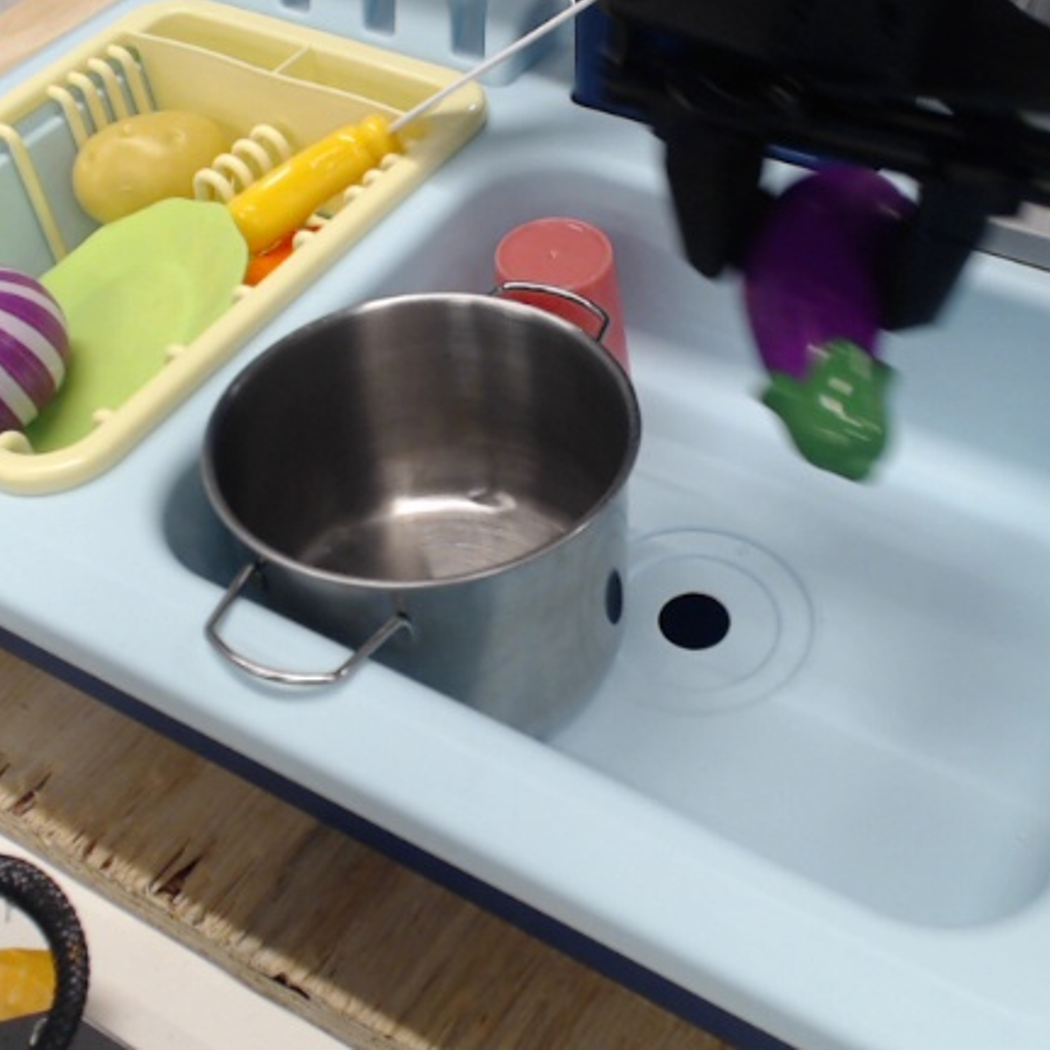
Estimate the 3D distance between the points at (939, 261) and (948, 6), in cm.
4.9
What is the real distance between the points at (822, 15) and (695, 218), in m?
0.06
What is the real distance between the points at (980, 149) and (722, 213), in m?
0.06
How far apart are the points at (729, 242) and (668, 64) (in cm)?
4.3
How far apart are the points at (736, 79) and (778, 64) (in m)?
0.02
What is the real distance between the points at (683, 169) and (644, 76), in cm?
2.0
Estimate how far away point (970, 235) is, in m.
0.29
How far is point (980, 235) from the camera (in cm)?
28.5
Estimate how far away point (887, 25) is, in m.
0.26
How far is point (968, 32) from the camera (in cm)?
27.4
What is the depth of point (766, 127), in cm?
29.7
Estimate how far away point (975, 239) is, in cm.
28.6
